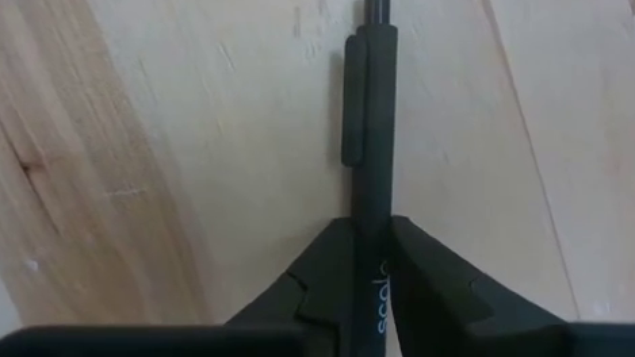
Who is nearer to the camera, the spot at pixel (593, 172) or the spot at pixel (35, 303)?
1) the spot at pixel (593, 172)
2) the spot at pixel (35, 303)
2) the spot at pixel (35, 303)
Based on this photo, what's the distance between the spot at pixel (83, 61) and the spot at pixel (64, 276)?
1) 8 centimeters
2) 5 centimeters
3) 12 centimeters
4) 3 centimeters
2) 5 centimeters
Straight-line distance, the spot at pixel (245, 267) to the spot at pixel (35, 303)?
1) 17 centimeters
2) 31 centimeters
3) 9 centimeters
4) 5 centimeters
4) 5 centimeters
which is nearer, the spot at pixel (484, 277) or the spot at pixel (141, 304)
1) the spot at pixel (484, 277)
2) the spot at pixel (141, 304)
1) the spot at pixel (484, 277)
What is the distance between the camera and the spot at pixel (64, 276)?
1) 10 centimeters
2) 5 centimeters
1) 10 centimeters
From this vantage point, how far off is the spot at pixel (83, 61)?
1) 10 centimeters
2) 7 centimeters
3) 14 centimeters
1) 10 centimeters
Range to the spot at pixel (245, 267)?
1) 18 centimeters
2) 11 centimeters
2) 11 centimeters
Not the pixel distance, the real one: how far is the spot at pixel (484, 277) from the spot at pixel (593, 172)?
1) 12 centimeters
2) 5 centimeters
3) 8 centimeters
4) 3 centimeters
3) 8 centimeters
